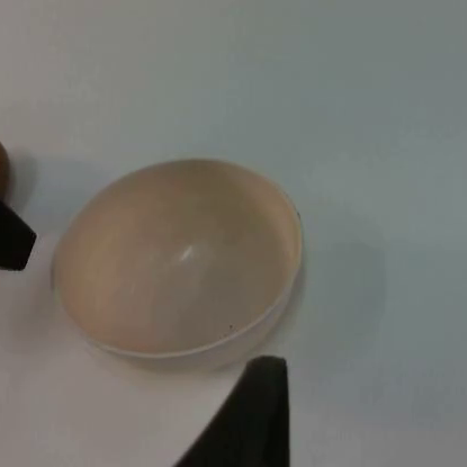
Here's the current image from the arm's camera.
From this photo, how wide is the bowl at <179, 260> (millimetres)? Approx. 146 mm.
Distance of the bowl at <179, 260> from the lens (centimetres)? Approx. 47.3 cm.
